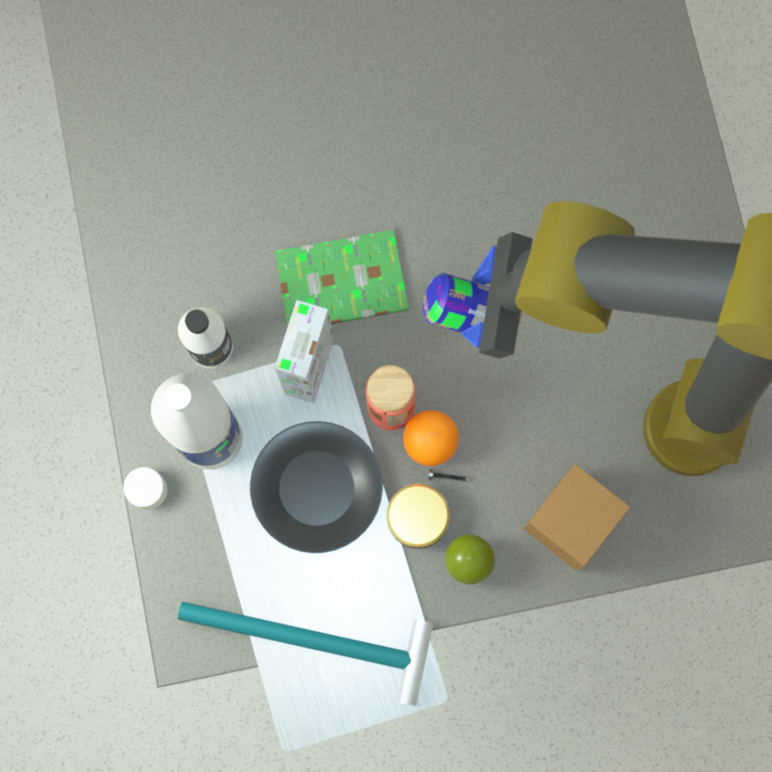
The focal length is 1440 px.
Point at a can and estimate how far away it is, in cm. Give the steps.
Pixel: (418, 516)
Endpoints: (418, 484), (418, 548)
Size in the image = 548 - 484 = 64 px
Real size: about 8.6 cm
Depth = focal length * real size / size in the image = 1440 * 8.6 / 64 = 193.5 cm
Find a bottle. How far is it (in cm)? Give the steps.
Pixel: (205, 337)
Endpoints: (187, 349), (225, 326)
Size in the image = sqrt((225 - 187)^2 + (349 - 326)^2) = 44 px
Real size: about 5.8 cm
Depth = focal length * real size / size in the image = 1440 * 5.8 / 44 = 189.8 cm
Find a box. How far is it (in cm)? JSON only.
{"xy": [305, 351], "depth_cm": 183.0}
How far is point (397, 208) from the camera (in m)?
2.056
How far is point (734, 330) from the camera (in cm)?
130.7
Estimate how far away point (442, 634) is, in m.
2.861
